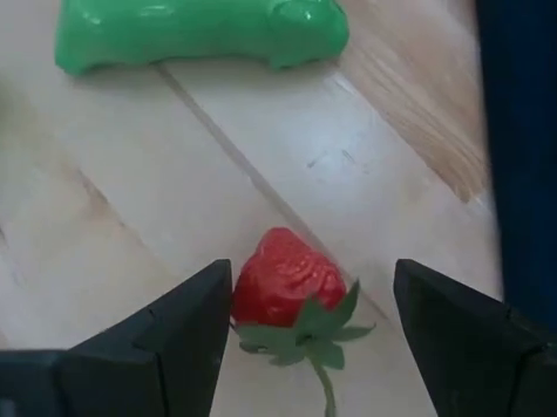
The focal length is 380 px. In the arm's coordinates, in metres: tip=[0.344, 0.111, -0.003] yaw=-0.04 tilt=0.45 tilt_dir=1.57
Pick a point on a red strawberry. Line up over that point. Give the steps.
Red strawberry: at (285, 280)
Going straight down, the gripper lands at: (315, 273)
Gap right in the picture ≈ -0.008 m
Gap up in the picture ≈ -0.001 m
Picture right, in the arm's axes = (cos(yaw), sin(yaw)) = (cos(-0.04), sin(-0.04)) = (0.999, -0.040)
Picture up, in the arm's axes = (-sin(yaw), cos(yaw)) = (0.040, 0.999)
Move = gap right · picture right + gap up · picture up = -0.008 · (0.999, -0.040) + (-0.001) · (0.040, 0.999) = (-0.008, -0.001) m
New position = tip + move = (0.344, 0.111) + (-0.008, -0.001) = (0.336, 0.110) m
Length of the move = √((-0.008)² + (-0.001)²) = 0.008 m
Already lined up (within 0.02 m)? 0.008 < 0.02, so yes
